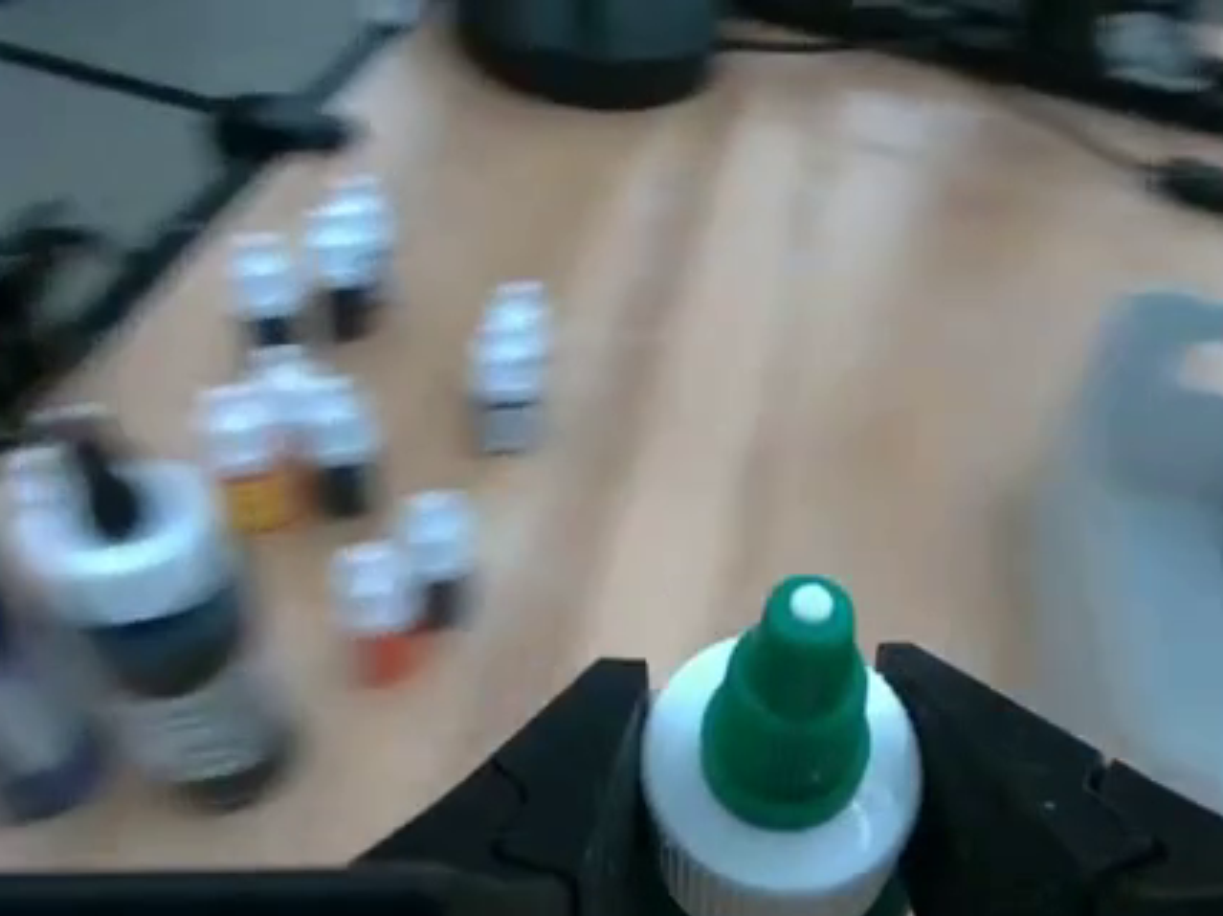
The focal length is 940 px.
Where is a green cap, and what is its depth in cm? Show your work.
Pixel: (788, 707)
Edge pixels: (710, 703), (865, 703)
Size in the image = 865 - 710 = 155 px
True size ≈ 1.3 cm
Distance from the camera = focal length * true size / size in the image = 940 * 1.3 / 155 = 7.9 cm
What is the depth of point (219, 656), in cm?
18.4
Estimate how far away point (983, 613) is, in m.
0.30
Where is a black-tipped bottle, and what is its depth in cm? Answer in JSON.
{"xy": [130, 555], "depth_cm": 16.1}
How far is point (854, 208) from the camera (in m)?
0.45
